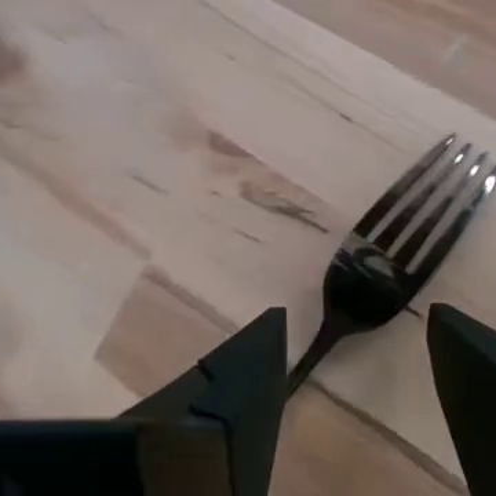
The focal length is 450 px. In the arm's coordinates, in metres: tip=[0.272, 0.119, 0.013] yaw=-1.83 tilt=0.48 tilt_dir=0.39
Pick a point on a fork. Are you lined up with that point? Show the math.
Fork: pixel (408, 234)
Where the gripper would land: (374, 314)
Gap right in the image ≈ 0.009 m
Gap up in the image ≈ 0.023 m
Image right, in the arm's axes = (cos(yaw), sin(yaw)) = (cos(-1.83), sin(-1.83)) = (-0.256, -0.967)
Image up, in the arm's axes = (-sin(yaw), cos(yaw)) = (0.967, -0.256)
Move = gap right × image right + gap up × image up = 0.009 × (-0.256, -0.967) + 0.023 × (0.967, -0.256) = (0.020, -0.015) m
New position = tip + move = (0.272, 0.119) + (0.020, -0.015) = (0.292, 0.104) m
Length of the move = √(0.020² + (-0.015)²) = 0.025 m
Lined up (within 0.02 m)? 0.025 ≥ 0.02, so no
